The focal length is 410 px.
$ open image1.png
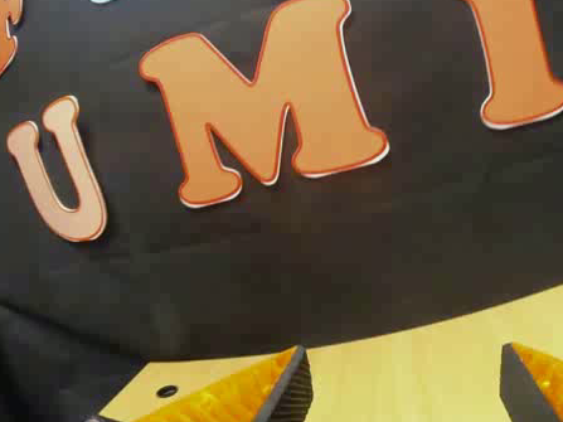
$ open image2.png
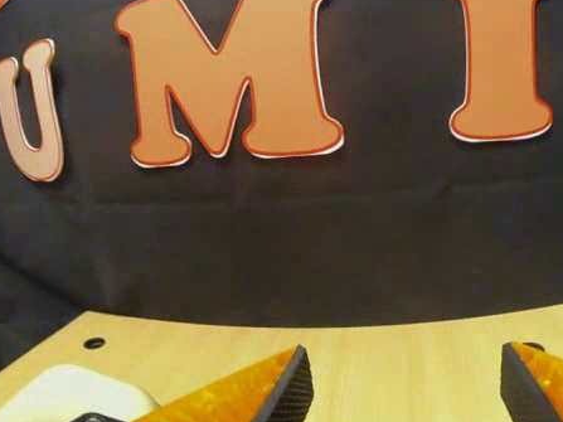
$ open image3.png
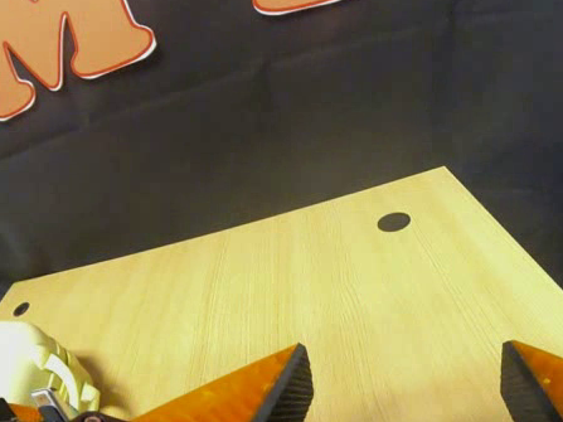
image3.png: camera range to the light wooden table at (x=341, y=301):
50.0 centimeters.
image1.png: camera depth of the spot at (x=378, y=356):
66.1 centimeters.
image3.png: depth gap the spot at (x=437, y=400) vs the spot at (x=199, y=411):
21.4 centimeters.
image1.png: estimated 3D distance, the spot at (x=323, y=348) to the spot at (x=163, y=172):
47.0 centimeters.
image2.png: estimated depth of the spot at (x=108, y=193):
71.8 centimeters.
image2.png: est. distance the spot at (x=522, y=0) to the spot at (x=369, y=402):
68.5 centimeters.
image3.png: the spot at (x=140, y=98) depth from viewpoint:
61.5 centimeters.
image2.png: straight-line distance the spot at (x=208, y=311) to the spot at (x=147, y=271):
14.9 centimeters.
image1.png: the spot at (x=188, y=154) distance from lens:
65.8 centimeters.
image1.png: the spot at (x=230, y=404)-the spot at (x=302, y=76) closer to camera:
The spot at (x=230, y=404).
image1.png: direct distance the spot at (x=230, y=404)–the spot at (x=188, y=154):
58.5 centimeters.
